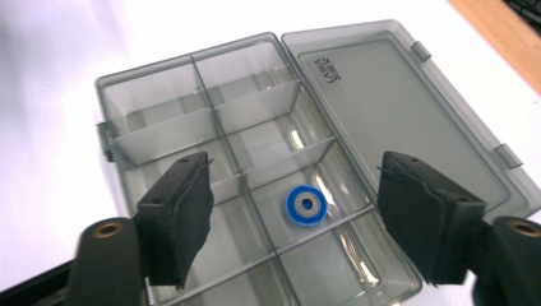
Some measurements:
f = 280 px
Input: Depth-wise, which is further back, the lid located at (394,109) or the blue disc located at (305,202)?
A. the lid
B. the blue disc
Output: A
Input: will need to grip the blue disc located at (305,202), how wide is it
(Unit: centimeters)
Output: 3 centimetres
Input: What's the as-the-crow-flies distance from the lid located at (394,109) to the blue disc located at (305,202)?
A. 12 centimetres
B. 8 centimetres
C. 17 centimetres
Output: A
